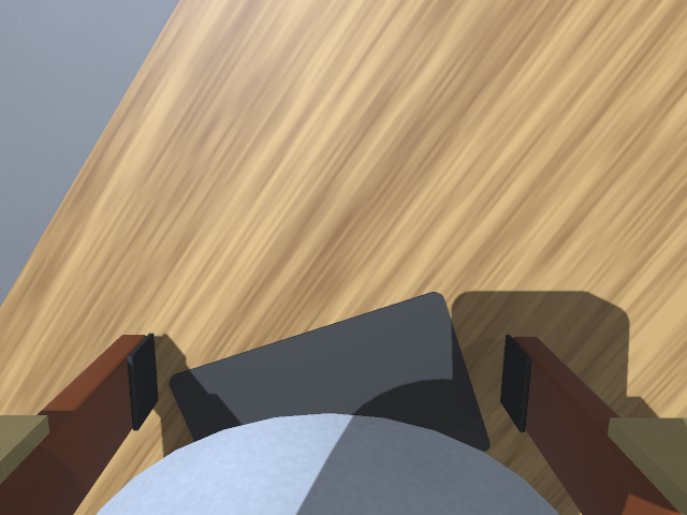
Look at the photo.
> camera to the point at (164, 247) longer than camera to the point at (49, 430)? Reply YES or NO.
YES
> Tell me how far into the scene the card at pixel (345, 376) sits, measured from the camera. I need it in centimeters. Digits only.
15.7
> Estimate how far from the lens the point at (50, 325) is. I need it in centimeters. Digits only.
15.6
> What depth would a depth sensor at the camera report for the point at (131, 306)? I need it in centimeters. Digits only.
15.4
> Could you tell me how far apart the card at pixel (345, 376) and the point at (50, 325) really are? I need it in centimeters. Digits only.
8.9
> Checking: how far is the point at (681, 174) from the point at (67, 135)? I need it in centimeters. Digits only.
16.6
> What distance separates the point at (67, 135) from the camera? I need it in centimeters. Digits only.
14.3
